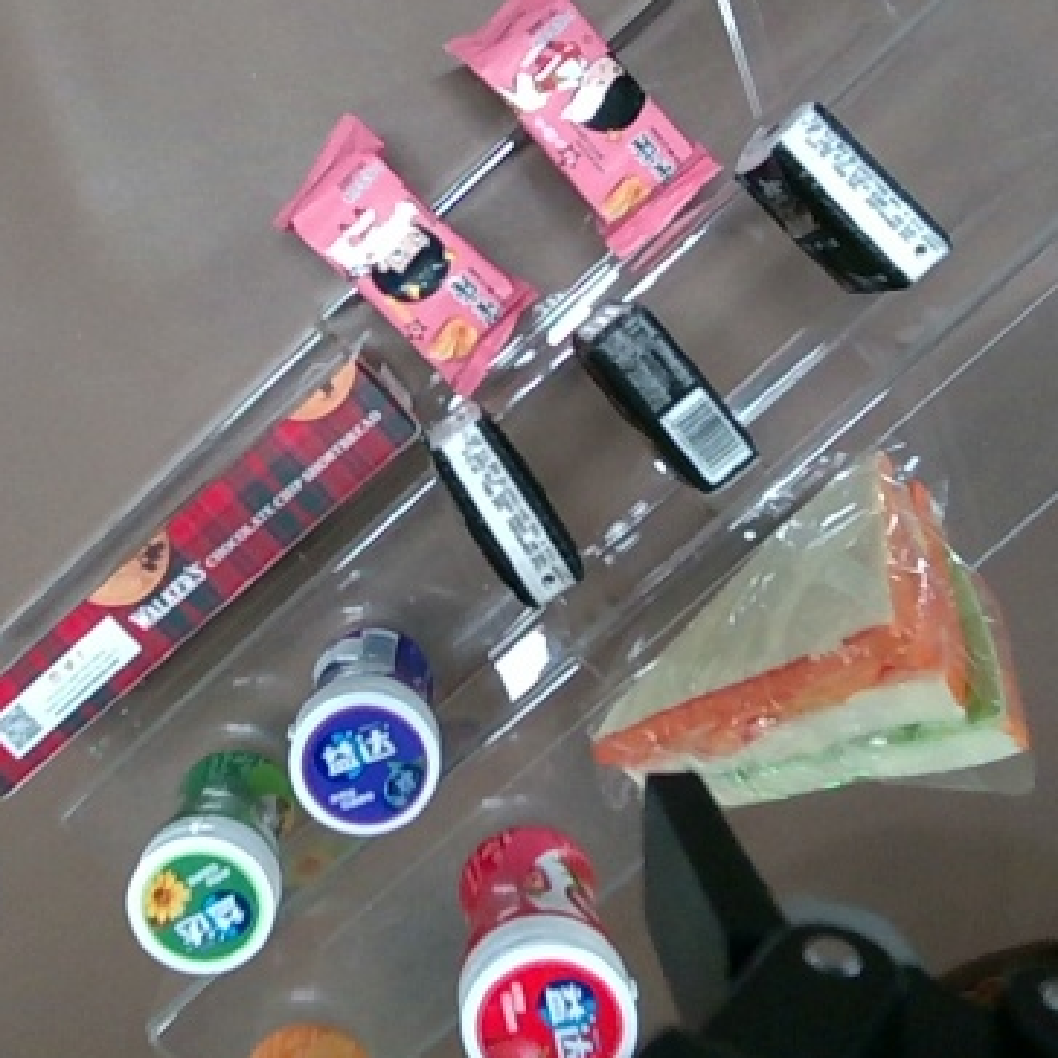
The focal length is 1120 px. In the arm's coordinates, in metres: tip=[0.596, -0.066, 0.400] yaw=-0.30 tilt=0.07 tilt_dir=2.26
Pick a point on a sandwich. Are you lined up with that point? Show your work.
Sandwich: pixel (835, 661)
Where the gripper would land: (428, 440)
Gap right in the image: about 0.126 m
Gap up in the image: about -0.041 m
Image right, in the arm's axes = (cos(yaw), sin(yaw)) = (cos(-0.30), sin(-0.30)) = (0.955, -0.296)
Image up, in the arm's axes = (-sin(yaw), cos(yaw)) = (0.296, 0.955)
Move = gap right * image right + gap up * image up = 0.126 * (0.955, -0.296) + (-0.041) * (0.296, 0.955) = (0.108, -0.076) m
Goal = tip + move = (0.596, -0.066) + (0.108, -0.076) = (0.704, -0.142) m
Distance to move = sqrt(0.108^2 + (-0.076)^2) = 0.132 m
Lined up (within 0.02 m)? 0.132 >= 0.02, so no
